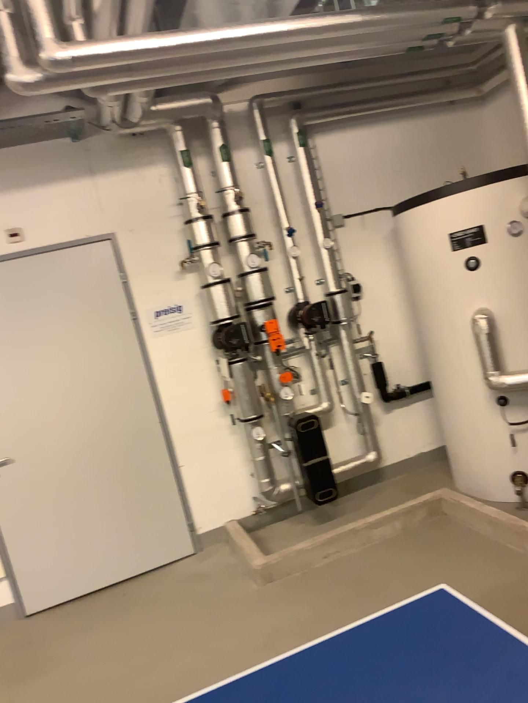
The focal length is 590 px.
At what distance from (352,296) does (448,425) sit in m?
1.15

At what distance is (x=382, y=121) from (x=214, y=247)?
1650 mm

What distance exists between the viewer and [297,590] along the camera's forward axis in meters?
3.19

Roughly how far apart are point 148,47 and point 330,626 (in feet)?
8.98

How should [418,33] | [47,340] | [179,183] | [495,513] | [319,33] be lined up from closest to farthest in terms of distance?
[319,33], [418,33], [495,513], [47,340], [179,183]

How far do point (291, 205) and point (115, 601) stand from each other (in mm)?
2874

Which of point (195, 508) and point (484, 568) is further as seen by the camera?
point (195, 508)

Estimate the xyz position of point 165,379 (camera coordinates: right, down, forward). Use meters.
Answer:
(-0.66, 0.24, 3.96)

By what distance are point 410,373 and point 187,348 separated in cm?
177

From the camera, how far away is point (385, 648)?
1.34 metres

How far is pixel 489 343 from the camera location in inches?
135

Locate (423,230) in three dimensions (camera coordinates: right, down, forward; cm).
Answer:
(99, -70, 362)

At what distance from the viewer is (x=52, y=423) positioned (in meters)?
3.75

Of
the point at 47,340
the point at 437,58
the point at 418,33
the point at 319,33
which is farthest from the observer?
the point at 437,58

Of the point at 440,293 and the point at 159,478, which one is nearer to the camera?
the point at 440,293

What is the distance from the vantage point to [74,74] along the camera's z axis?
2.44 meters

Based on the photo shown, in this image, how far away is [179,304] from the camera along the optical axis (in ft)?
13.1

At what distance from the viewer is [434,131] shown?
4508 millimetres

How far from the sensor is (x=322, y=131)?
4.28 meters

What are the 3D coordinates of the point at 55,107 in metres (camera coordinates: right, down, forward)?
(-1.31, -1.49, 3.69)

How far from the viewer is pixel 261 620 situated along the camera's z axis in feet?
9.78

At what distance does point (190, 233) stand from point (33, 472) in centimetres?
184

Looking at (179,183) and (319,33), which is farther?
(179,183)
